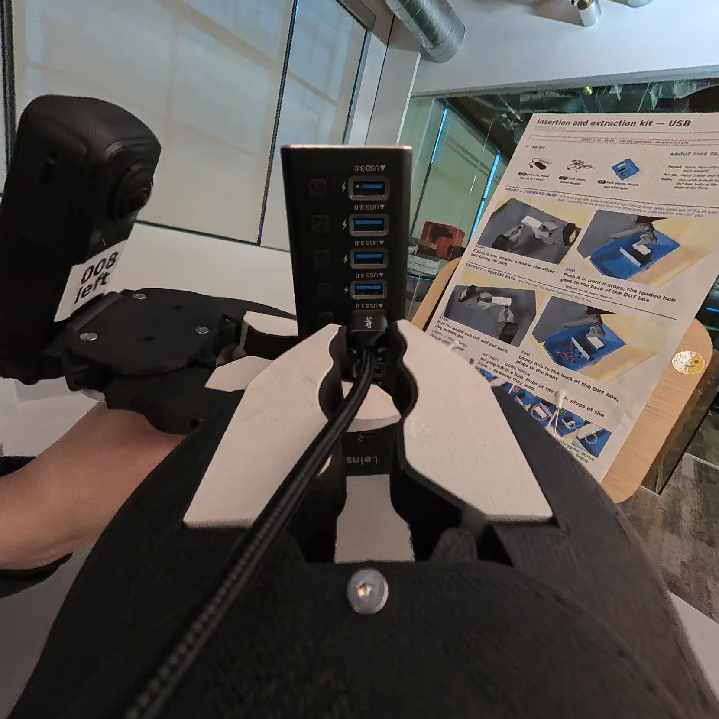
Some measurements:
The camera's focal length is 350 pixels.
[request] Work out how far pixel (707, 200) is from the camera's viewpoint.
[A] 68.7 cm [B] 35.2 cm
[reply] [B]
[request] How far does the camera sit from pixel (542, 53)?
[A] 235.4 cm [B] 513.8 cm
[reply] [A]
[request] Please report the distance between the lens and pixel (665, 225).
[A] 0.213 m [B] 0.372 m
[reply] [B]
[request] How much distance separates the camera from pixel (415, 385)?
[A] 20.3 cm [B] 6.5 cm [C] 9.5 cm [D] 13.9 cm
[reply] [C]
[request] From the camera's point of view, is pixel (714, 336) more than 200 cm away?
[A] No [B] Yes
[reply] [B]
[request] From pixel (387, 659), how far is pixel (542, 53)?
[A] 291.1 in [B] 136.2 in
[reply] [B]
